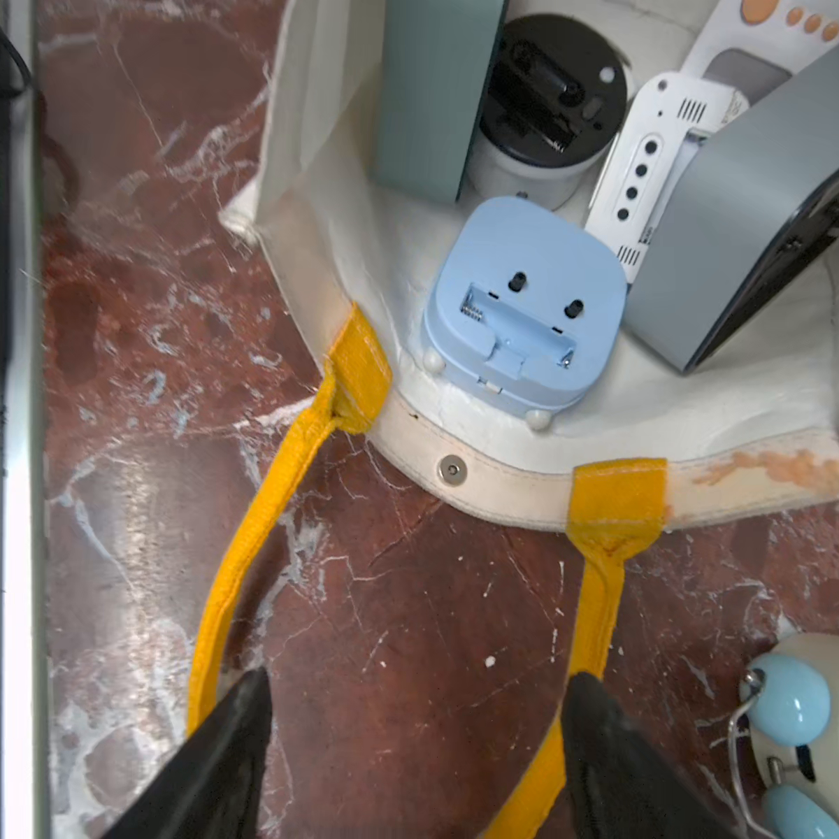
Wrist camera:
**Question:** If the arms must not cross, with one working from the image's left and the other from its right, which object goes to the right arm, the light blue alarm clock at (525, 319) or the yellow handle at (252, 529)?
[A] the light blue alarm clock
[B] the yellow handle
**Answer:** A

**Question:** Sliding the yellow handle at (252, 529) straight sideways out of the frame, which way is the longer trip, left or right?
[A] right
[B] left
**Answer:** A

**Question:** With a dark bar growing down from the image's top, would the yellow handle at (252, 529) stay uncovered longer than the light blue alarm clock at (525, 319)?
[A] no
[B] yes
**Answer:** B

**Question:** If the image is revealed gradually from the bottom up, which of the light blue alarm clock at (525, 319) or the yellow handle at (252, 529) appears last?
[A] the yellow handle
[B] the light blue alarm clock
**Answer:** B

